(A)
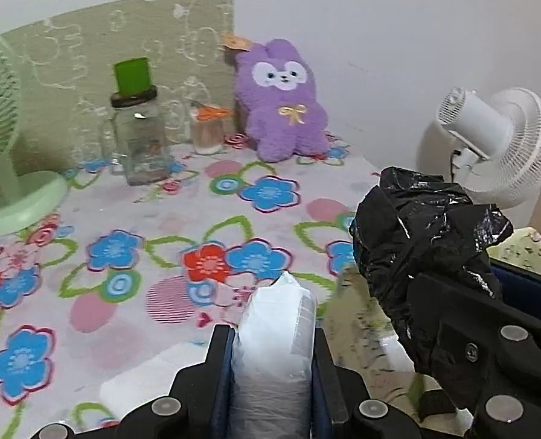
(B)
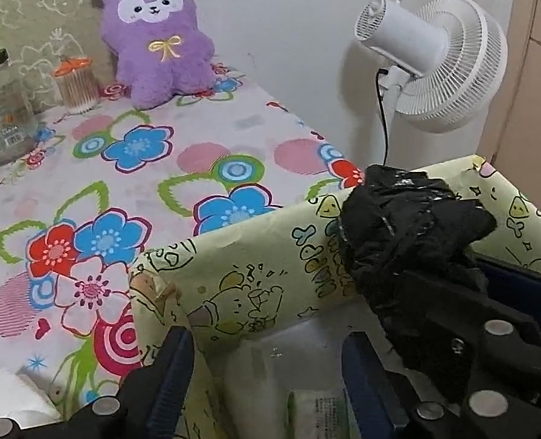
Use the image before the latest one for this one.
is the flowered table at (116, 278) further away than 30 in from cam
No.
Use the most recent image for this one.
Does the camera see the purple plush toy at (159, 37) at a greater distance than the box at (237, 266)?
Yes.
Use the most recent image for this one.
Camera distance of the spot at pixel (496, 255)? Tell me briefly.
The camera is separated from the spot at pixel (496, 255) by 7.2 in.
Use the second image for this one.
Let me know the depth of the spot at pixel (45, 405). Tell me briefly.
The spot at pixel (45, 405) appears at a camera distance of 5.8 in.
